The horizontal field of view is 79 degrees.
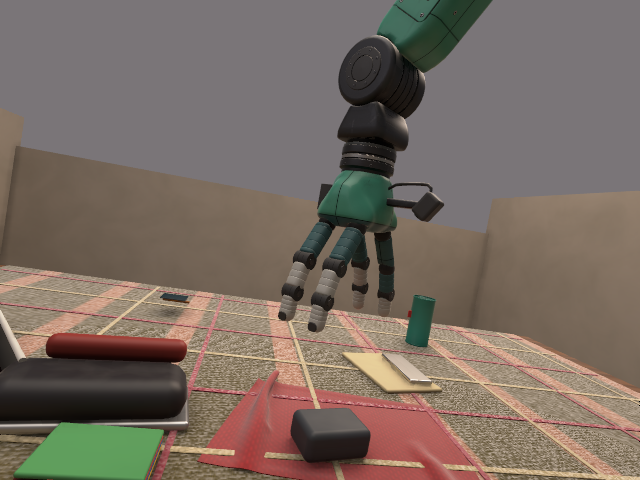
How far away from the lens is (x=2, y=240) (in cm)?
262.2

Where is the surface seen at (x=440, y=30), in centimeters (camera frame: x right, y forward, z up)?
(11.5, 36.9, 20.0)

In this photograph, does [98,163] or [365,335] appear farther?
[98,163]

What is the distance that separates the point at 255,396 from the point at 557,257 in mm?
2519

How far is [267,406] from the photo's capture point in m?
0.50

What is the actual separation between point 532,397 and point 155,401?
2.239 feet

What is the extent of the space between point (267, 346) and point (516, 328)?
8.212ft

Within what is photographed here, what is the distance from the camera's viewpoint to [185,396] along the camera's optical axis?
1.496 ft

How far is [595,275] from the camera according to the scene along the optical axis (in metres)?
2.19

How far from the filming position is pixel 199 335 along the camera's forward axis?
0.76m

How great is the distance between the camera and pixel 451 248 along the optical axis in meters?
3.18

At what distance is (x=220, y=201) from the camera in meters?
2.85

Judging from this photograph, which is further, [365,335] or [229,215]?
[229,215]

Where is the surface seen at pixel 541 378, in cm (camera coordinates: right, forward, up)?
(50.3, 87.7, -31.4)

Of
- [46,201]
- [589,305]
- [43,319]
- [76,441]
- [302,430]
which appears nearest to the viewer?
[76,441]

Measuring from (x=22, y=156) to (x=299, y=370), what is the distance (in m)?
2.87

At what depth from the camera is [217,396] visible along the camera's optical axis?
532 mm

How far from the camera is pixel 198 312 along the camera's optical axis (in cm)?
92.0

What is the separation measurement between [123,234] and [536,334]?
2905 millimetres

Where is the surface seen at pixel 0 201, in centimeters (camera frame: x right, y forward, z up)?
(-209.5, 253.5, 25.2)

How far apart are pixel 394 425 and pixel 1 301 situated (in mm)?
772

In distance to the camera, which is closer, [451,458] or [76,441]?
[76,441]

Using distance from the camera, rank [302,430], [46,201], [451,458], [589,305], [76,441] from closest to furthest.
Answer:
[76,441], [302,430], [451,458], [589,305], [46,201]
